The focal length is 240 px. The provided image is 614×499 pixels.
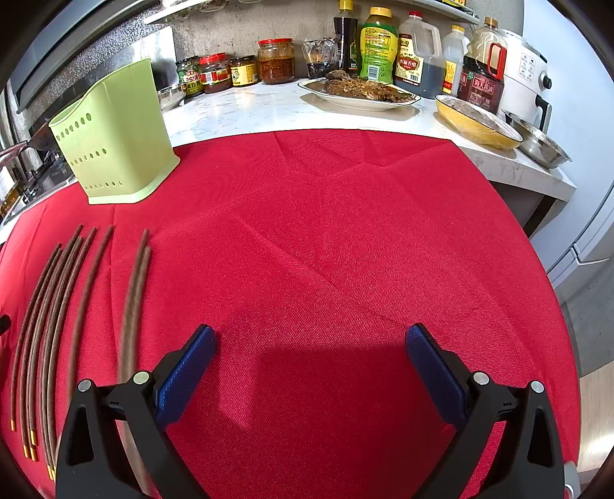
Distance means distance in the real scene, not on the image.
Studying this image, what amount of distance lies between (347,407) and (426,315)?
0.07 m

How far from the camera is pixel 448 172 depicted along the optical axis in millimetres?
207

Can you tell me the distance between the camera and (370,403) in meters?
0.10

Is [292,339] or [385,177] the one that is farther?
[385,177]

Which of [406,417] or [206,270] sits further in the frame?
[206,270]

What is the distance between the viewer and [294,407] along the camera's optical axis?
0.10 meters

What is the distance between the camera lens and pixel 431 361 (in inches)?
3.21

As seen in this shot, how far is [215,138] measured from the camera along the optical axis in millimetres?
256

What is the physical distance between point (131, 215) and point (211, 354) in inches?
6.73

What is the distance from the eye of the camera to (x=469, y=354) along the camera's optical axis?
0.10 meters

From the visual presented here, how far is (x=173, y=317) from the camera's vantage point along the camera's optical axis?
0.400ft

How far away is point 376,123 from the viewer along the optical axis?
29.1 centimetres

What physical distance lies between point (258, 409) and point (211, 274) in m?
0.09

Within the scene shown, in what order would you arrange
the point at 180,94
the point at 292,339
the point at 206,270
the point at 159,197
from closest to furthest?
the point at 292,339, the point at 206,270, the point at 159,197, the point at 180,94

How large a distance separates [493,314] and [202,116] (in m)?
0.50

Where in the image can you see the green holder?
[115, 134]

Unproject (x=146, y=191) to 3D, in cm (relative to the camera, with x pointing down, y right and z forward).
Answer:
(-7.3, -16.8, 19.3)

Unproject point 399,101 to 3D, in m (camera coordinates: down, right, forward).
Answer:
(-0.269, 0.150, 0.306)
